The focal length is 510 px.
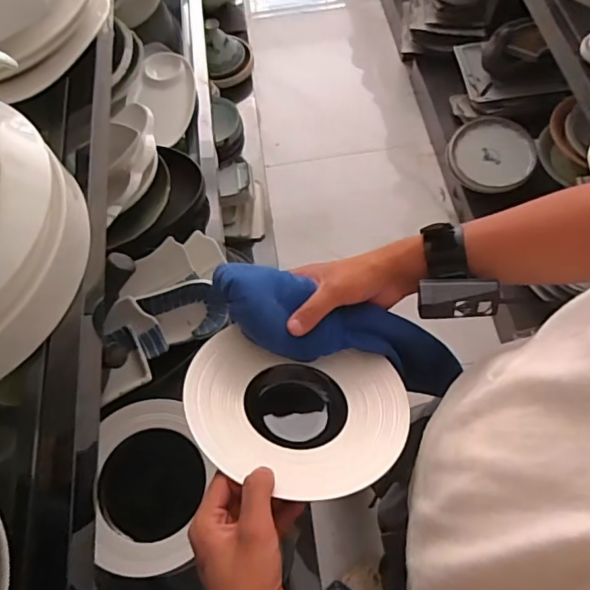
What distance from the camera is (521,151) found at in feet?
4.99

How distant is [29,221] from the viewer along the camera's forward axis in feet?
1.83

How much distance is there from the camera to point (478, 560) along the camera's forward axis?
0.975ft

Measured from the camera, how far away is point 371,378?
0.48 meters

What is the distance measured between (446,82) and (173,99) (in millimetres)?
1045

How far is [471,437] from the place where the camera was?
362 millimetres

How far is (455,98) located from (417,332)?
141.5 centimetres

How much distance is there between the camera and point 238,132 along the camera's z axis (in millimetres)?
1556

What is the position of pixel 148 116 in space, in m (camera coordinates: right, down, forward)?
(-0.249, -0.303, 0.871)

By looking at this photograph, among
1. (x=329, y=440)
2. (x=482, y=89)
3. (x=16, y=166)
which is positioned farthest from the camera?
(x=482, y=89)

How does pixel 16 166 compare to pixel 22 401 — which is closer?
pixel 16 166

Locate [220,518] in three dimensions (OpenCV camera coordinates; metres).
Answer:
(-0.055, 0.163, 0.372)

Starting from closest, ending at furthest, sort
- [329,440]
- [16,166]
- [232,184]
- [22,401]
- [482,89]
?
[329,440], [16,166], [22,401], [232,184], [482,89]

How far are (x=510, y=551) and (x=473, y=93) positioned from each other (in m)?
1.69

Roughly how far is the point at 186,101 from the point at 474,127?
0.88 m

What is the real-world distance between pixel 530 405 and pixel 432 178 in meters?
1.59

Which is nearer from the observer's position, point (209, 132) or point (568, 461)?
point (568, 461)

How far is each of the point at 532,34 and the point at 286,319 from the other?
1.50m

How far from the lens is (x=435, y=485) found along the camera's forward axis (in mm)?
390

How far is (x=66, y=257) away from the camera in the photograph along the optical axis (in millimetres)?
545

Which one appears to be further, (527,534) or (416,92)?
(416,92)

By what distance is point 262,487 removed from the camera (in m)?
0.37

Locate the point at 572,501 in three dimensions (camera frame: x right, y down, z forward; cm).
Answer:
(13.5, 10.1, 24.9)
